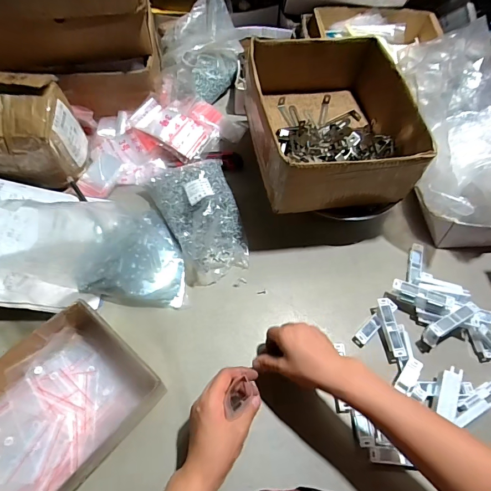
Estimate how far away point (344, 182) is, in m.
0.59
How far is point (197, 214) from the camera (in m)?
0.61
